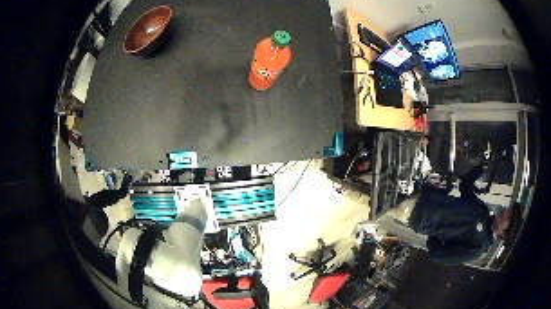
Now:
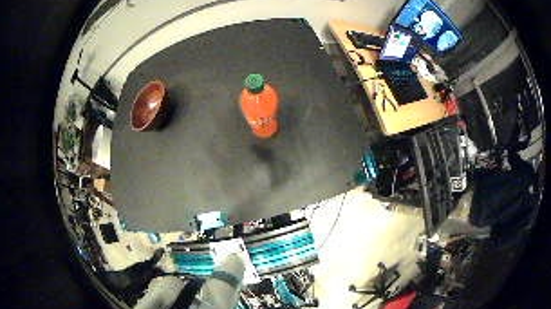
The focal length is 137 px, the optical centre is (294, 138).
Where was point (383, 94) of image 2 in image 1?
[368, 90]
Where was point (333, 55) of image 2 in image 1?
[337, 38]
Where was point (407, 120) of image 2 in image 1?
[379, 119]
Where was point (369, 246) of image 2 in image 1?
[316, 220]
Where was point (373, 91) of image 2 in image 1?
[360, 84]
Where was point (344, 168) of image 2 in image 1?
[318, 139]
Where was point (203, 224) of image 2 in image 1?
[174, 164]
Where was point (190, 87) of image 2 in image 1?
[196, 23]
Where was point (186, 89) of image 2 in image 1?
[192, 23]
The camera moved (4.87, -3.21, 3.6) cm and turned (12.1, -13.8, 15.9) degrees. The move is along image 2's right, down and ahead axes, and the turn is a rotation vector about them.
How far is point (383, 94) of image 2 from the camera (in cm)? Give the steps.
Match in image 1: (368, 90)
Lens distortion: too large to triangulate
Depth by eye: about 53.5 cm
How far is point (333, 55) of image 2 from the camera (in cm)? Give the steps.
Match in image 1: (337, 38)
Lens distortion: too large to triangulate
Depth by eye: about 100.5 cm
